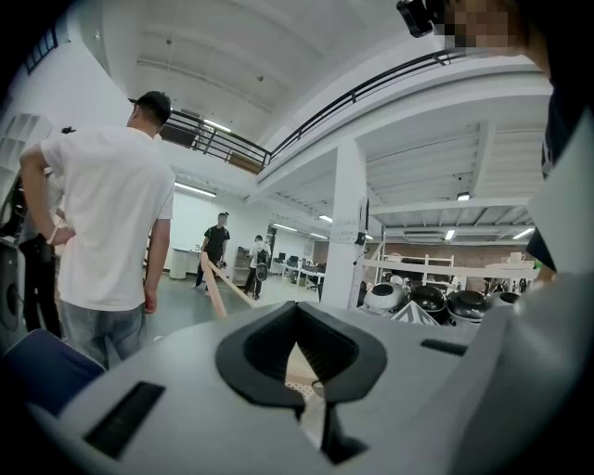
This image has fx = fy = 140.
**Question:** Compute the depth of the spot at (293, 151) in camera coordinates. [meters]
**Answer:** 2.016

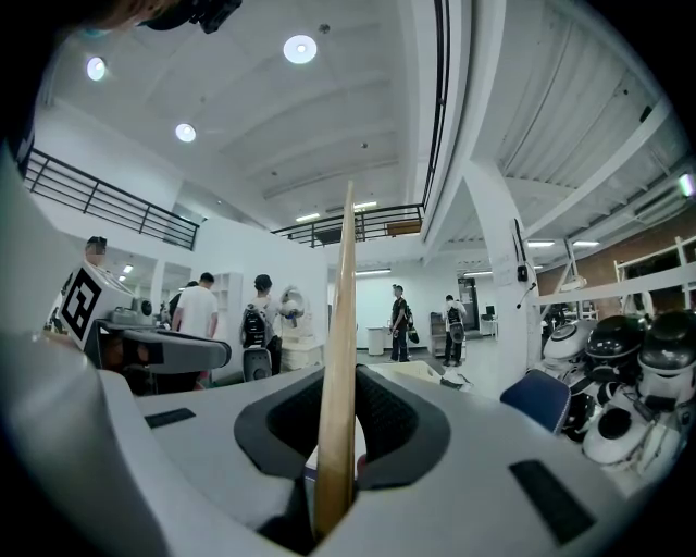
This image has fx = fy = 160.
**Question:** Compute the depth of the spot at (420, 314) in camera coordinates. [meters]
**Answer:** 4.475

